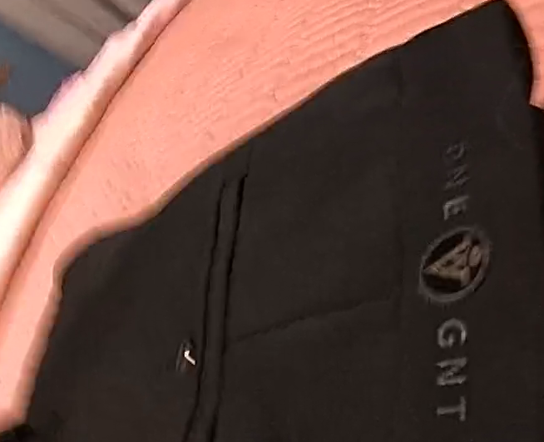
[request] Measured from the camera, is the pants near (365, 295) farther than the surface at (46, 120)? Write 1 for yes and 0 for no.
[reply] 0
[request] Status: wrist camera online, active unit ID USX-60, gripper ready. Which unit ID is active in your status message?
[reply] USX-60
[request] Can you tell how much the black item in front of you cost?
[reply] No, I can't tell its price from the photo.
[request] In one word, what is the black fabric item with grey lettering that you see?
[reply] Clothing
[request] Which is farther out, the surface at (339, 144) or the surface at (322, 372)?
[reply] the surface at (339, 144)
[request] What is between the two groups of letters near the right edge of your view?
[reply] A round triangle emblem
